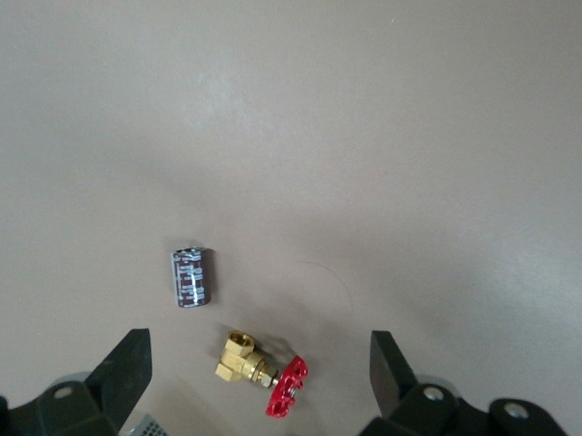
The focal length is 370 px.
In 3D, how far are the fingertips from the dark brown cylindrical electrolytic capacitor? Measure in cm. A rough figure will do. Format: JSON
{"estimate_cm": 16}
